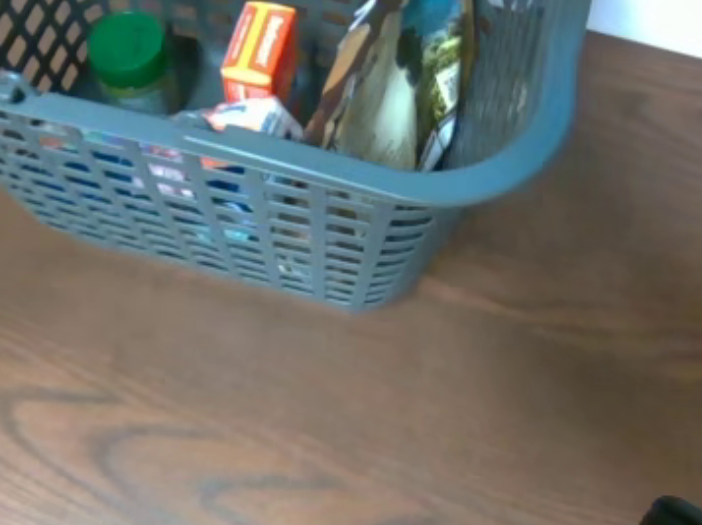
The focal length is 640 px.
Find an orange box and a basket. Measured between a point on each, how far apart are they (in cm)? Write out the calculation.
Orange box: at (258, 67), depth ≈ 44.4 cm
Basket: at (254, 207), depth ≈ 38.2 cm
Gap in the image plane ≈ 10.9 cm
Depth gap = 44.4 - 38.2 = 6.2 cm
Distance = √(gap in the image plane² + depth gap²) = √(10.9² + 6.2²) = 12.5 cm
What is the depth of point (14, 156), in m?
0.419
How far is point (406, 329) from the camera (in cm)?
55.7
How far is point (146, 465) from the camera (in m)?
0.524
